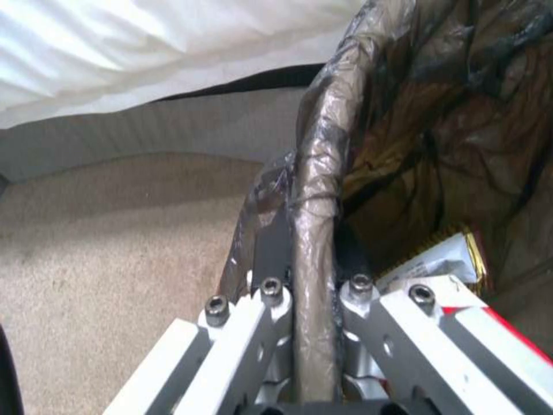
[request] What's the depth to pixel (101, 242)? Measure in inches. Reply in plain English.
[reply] I'd say 23.2 in.
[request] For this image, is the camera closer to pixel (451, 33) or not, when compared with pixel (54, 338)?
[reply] Yes
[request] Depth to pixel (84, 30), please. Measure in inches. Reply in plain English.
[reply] Its depth is about 12.7 in.
